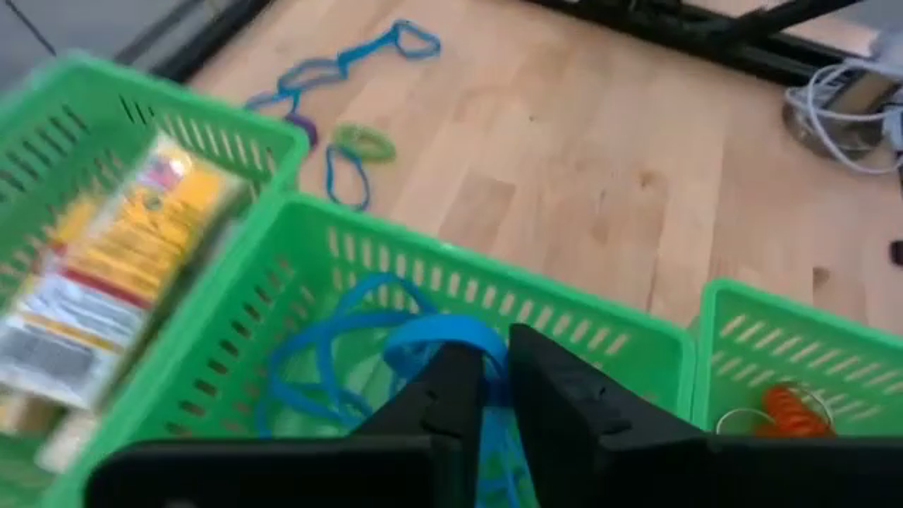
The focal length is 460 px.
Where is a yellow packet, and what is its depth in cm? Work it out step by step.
Pixel: (76, 323)
Opposite edges: (31, 393), (188, 152)
Span in the image = √((188 - 31)² + (393 - 152)²) = 288 px
True span ≈ 9.0 cm
Distance from the camera = focal length · true span / span in the image = 460 · 9.0 / 288 = 14.4 cm
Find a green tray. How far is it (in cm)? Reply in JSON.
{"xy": [82, 117], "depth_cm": 19.5}
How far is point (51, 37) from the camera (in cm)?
164.3
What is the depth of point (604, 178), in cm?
44.1
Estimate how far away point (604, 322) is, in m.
0.158
